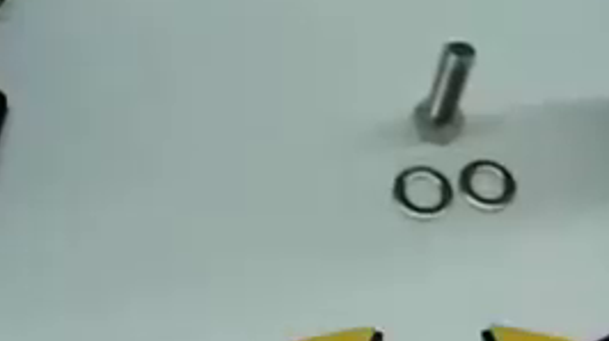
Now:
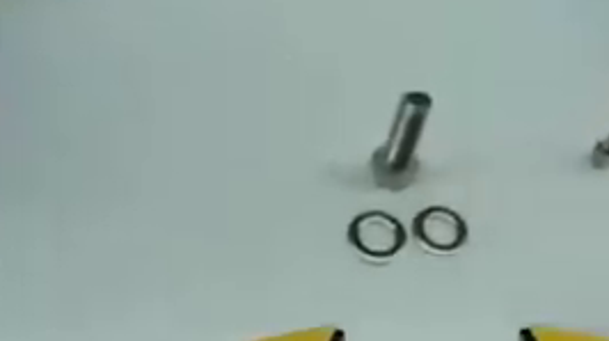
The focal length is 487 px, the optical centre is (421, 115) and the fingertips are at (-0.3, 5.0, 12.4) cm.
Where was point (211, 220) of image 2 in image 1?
[252, 189]
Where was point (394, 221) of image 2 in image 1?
[440, 177]
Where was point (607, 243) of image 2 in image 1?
out of view
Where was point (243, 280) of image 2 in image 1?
[287, 249]
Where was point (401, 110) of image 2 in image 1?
[443, 62]
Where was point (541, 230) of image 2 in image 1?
[588, 184]
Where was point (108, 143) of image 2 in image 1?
[141, 117]
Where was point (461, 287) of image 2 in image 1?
[510, 246]
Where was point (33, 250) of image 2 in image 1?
[69, 233]
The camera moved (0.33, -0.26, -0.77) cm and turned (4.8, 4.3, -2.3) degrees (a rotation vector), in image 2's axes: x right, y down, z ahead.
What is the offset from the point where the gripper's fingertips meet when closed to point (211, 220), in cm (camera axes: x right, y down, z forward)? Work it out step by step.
In image 1: (252, 189)
Lens distortion: too large to triangulate
Depth ≈ 26.7 cm
Right of the camera ≈ -12.5 cm
Down from the camera ≈ 6.3 cm
Offset = (right, down, depth) - fingertips = (-12.5, 6.3, 26.7) - (-0.3, 5.0, 12.4) = (-12.2, 1.3, 14.3) cm
Would closing now pinch that exact spot? no
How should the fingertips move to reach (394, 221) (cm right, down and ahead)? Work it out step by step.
In image 1: (440, 177)
Lens distortion: small
Without the rotation = (440, 177) rotated by (-4.8, -4.3, 2.3) degrees = (400, 219)
Shift in x = 400 - 394 = 6 px, too small to triangulate
Depth ≈ 30.3 cm
Right of the camera = (x - centre x) · depth / focal length = (394 - 421) · 30.3 / 487 = -1.7 cm
Down from the camera = (y - centre y) · depth / focal length = (221 - 115) · 30.3 / 487 = 6.6 cm
Offset = (right, down, depth) - fingertips = (-1.7, 6.6, 30.3) - (-0.3, 5.0, 12.4) = (-1.4, 1.6, 17.9) cm
Would closing now pinch that exact spot? no
